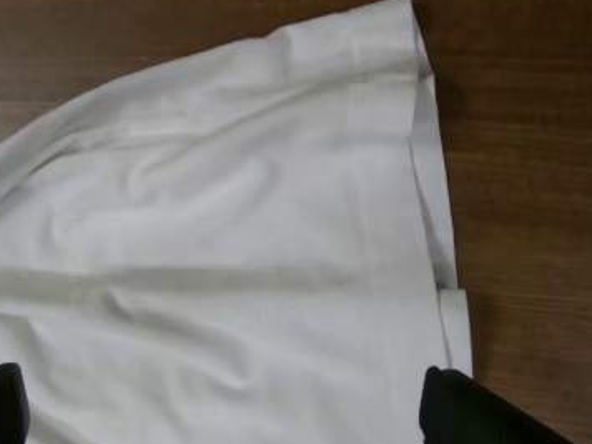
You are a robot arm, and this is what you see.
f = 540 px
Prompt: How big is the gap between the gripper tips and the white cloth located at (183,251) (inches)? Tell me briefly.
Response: About 6.3 inches straight-line.

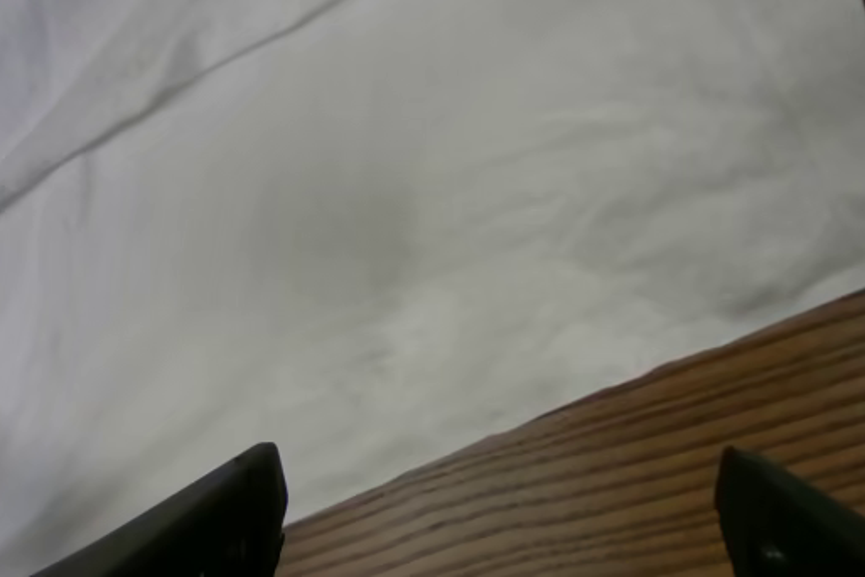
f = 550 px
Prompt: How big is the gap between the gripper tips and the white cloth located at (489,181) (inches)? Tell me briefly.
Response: About 3.8 inches straight-line.

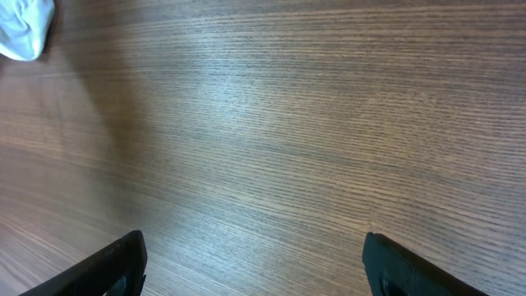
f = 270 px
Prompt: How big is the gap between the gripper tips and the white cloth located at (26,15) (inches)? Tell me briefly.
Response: About 15.8 inches straight-line.

